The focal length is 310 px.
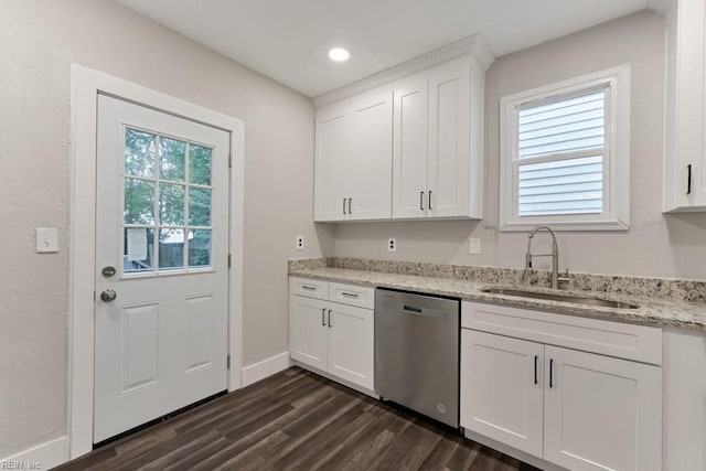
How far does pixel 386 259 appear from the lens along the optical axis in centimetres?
295

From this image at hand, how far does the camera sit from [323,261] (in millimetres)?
3256

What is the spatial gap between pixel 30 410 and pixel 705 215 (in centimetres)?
370

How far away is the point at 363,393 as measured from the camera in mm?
2441

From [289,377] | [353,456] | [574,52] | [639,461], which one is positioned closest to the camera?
[639,461]

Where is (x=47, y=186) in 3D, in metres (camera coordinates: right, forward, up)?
(-1.59, 1.62, 0.25)

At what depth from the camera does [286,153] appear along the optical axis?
113 inches

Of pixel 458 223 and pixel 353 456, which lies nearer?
pixel 353 456

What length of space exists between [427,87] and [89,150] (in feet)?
7.32

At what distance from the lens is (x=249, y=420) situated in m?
2.07

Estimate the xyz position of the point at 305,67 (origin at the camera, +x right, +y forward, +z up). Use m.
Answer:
(-0.39, 2.56, 1.38)

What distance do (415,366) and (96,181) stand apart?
2232 millimetres

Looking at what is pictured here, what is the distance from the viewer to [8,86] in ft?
4.95

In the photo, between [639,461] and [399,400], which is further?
[399,400]

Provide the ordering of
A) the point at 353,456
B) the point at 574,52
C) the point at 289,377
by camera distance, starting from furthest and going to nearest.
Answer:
the point at 289,377, the point at 574,52, the point at 353,456

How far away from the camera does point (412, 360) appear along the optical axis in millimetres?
2098

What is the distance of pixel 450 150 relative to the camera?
7.50 feet

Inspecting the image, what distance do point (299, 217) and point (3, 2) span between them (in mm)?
2129

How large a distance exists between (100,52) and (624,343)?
3.13m

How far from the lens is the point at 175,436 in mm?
1904

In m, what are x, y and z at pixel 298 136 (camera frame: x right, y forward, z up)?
(-0.52, 3.00, 0.95)

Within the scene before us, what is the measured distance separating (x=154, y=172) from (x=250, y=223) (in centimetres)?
77

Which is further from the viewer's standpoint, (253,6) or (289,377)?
(289,377)
